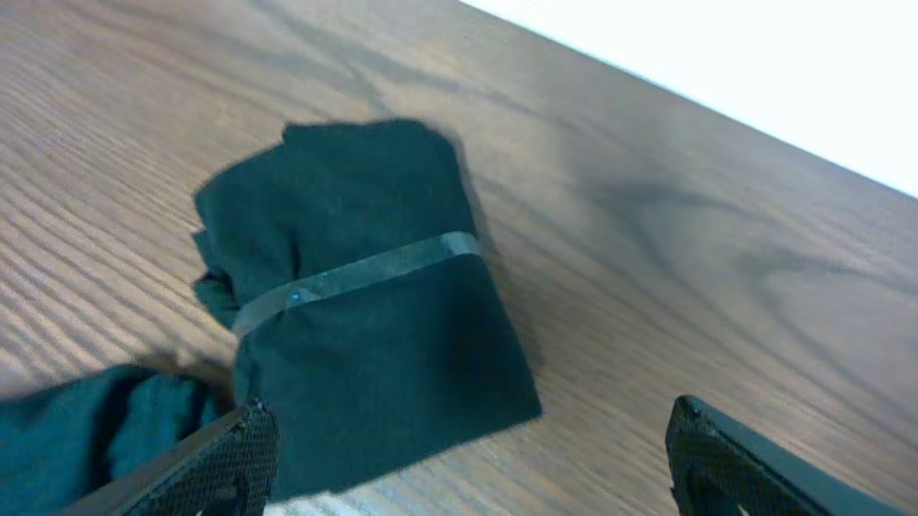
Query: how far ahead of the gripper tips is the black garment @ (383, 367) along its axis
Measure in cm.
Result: 9.3 centimetres
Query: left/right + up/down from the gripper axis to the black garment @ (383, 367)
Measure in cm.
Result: 3.4 centimetres left, 6.2 centimetres down
